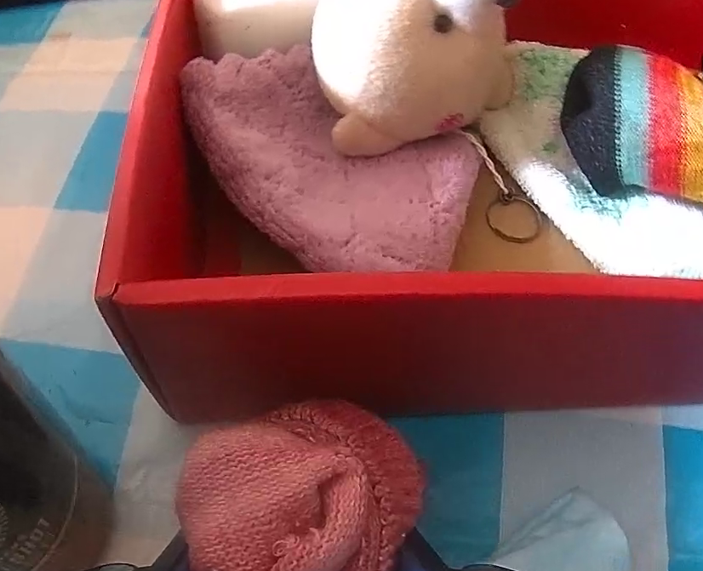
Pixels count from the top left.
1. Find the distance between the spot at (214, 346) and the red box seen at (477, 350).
about 6 cm
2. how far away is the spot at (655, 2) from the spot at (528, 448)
about 22 cm
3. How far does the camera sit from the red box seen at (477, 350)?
about 15 cm
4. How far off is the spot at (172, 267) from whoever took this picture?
about 17 cm
